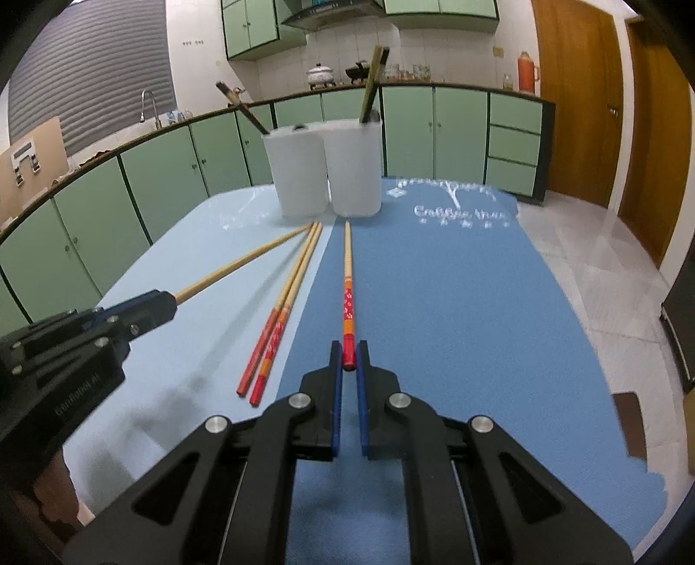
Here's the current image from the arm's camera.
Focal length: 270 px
Can you tell how much farther the camera is from the spot at (366,129) than from the spot at (513,356) in centimetres? Answer: Approximately 10.6 centimetres.
Identify whichever of the spot at (385,230) and the spot at (331,496) lies farther from the camera. Answer: Looks like the spot at (385,230).
I want to know how far the spot at (163,298) is from the camera. In centimetres, please. Answer: Its depth is about 13.0 centimetres.
